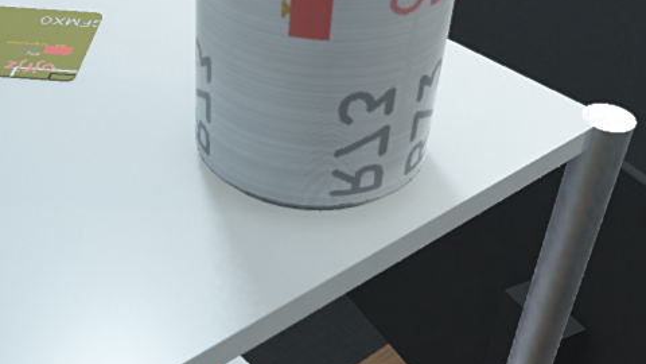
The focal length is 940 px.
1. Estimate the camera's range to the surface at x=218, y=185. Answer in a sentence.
Measured from the camera, the surface at x=218, y=185 is 28.8 cm away.
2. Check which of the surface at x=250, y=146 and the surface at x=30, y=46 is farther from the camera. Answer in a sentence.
Comparing the surface at x=30, y=46 and the surface at x=250, y=146, the more distant object is the surface at x=30, y=46.
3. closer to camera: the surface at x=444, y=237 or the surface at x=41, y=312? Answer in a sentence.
Comparing the surface at x=444, y=237 with the surface at x=41, y=312, the nearer to the camera is the surface at x=41, y=312.
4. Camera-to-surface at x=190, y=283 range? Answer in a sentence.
The estimated depth of the surface at x=190, y=283 from the camera is 25.1 cm.
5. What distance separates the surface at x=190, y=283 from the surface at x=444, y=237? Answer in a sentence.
The straight-line distance between the surface at x=190, y=283 and the surface at x=444, y=237 is 54.1 cm.
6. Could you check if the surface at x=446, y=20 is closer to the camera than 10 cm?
No.
